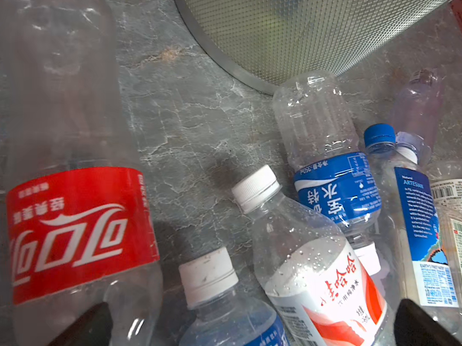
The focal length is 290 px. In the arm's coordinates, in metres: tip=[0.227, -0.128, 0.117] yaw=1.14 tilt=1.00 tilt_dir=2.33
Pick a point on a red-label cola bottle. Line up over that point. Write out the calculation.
Red-label cola bottle: pixel (80, 227)
Spot straight below the gripper: (162, 309)
Offset right in the picture ≈ -0.053 m
Offset up in the picture ≈ 0.032 m
Picture right, in the arm's axes = (cos(yaw), sin(yaw)) = (cos(1.14), sin(1.14)) = (0.418, 0.909)
Picture up, in the arm's axes = (-sin(yaw), cos(yaw)) = (-0.909, 0.418)
Move = offset right · picture right + offset up · picture up = -0.053 · (0.418, 0.909) + 0.032 · (-0.909, 0.418) = (-0.051, -0.035) m
Target = tip + move = (0.227, -0.128) + (-0.051, -0.035) = (0.176, -0.163) m
Distance to move = √((-0.051)² + (-0.035)²) = 0.062 m
Lined up before moving (within 0.02 m)? 0.062 ≥ 0.02, so no
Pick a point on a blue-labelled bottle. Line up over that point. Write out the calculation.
Blue-labelled bottle: pixel (334, 181)
Spot straight below the gripper: (162, 309)
Offset right in the picture ≈ 0.107 m
Offset up in the picture ≈ 0.080 m
Picture right, in the arm's axes = (cos(yaw), sin(yaw)) = (cos(1.14), sin(1.14)) = (0.418, 0.909)
Picture up, in the arm's axes = (-sin(yaw), cos(yaw)) = (-0.909, 0.418)
Move = offset right · picture right + offset up · picture up = 0.107 · (0.418, 0.909) + 0.080 · (-0.909, 0.418) = (-0.028, 0.131) m
Target = tip + move = (0.227, -0.128) + (-0.028, 0.131) = (0.199, 0.003) m
Distance to move = √((-0.028)² + 0.131²) = 0.134 m
Lined up before moving (within 0.02 m)? 0.134 ≥ 0.02, so no
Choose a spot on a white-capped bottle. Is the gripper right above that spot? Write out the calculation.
White-capped bottle: pixel (328, 301)
Spot straight below the gripper: (162, 309)
Offset right in the picture ≈ 0.086 m
Offset up in the picture ≈ 0.002 m
Picture right, in the arm's axes = (cos(yaw), sin(yaw)) = (cos(1.14), sin(1.14)) = (0.418, 0.909)
Picture up, in the arm's axes = (-sin(yaw), cos(yaw)) = (-0.909, 0.418)
Move = offset right · picture right + offset up · picture up = 0.086 · (0.418, 0.909) + 0.002 · (-0.909, 0.418) = (0.034, 0.079) m
Target = tip + move = (0.227, -0.128) + (0.034, 0.079) = (0.261, -0.049) m
Distance to move = √(0.034² + 0.079²) = 0.086 m
Lined up (within 0.02 m)? 0.086 ≥ 0.02, so no
